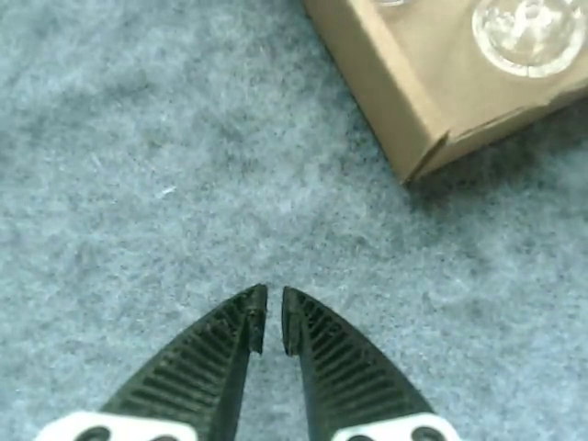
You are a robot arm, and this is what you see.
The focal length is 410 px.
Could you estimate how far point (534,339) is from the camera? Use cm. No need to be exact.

13 cm

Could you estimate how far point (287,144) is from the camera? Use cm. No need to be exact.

15 cm

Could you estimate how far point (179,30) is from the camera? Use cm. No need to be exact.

15 cm

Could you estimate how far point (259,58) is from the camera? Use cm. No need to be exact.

15 cm

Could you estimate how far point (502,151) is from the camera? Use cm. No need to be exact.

14 cm

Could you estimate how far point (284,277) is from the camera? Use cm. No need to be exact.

14 cm

